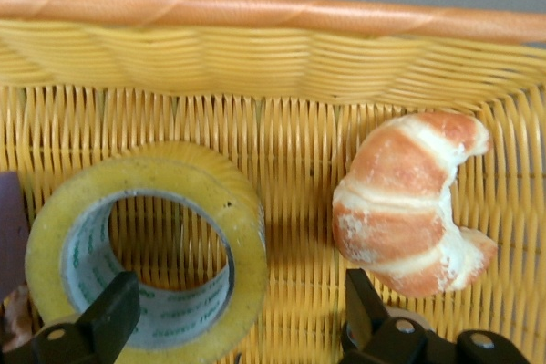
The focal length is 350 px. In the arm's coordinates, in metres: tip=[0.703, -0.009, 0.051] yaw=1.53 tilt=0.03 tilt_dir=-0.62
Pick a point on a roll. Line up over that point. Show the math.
Roll: at (194, 325)
Spot straight below the gripper: (243, 275)
Offset right in the picture ~ -0.027 m
Offset up in the picture ~ -0.034 m
Picture right, in the arm's axes = (cos(yaw), sin(yaw)) = (cos(1.53), sin(1.53)) = (0.041, 0.999)
Picture up, in the arm's axes = (-sin(yaw), cos(yaw)) = (-0.999, 0.041)
Move = offset right * picture right + offset up * picture up = -0.027 * (0.041, 0.999) + (-0.034) * (-0.999, 0.041) = (0.033, -0.028) m
Target = tip + move = (0.703, -0.009) + (0.033, -0.028) = (0.736, -0.037) m
Distance to move = sqrt(0.033**2 + (-0.028)**2) = 0.043 m
Already lined up (within 0.02 m)? 0.043 >= 0.02, so no
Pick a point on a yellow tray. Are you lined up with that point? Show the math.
Yellow tray: at (279, 83)
Spot straight below the gripper: (243, 275)
Offset right in the picture ~ 0.017 m
Offset up in the picture ~ 0.088 m
Picture right, in the arm's axes = (cos(yaw), sin(yaw)) = (cos(1.53), sin(1.53)) = (0.041, 0.999)
Picture up, in the arm's axes = (-sin(yaw), cos(yaw)) = (-0.999, 0.041)
Move = offset right * picture right + offset up * picture up = 0.017 * (0.041, 0.999) + 0.088 * (-0.999, 0.041) = (-0.087, 0.021) m
Target = tip + move = (0.703, -0.009) + (-0.087, 0.021) = (0.616, 0.012) m
Distance to move = sqrt((-0.087)**2 + 0.021**2) = 0.089 m
Lined up (within 0.02 m)? 0.089 >= 0.02, so no
